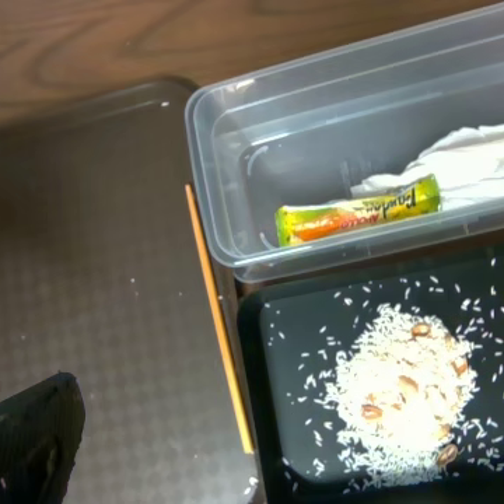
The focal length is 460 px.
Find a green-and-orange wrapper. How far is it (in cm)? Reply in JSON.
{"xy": [311, 223], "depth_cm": 37.0}
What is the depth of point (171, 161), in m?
0.425
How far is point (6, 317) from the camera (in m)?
0.427
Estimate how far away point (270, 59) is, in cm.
42.9
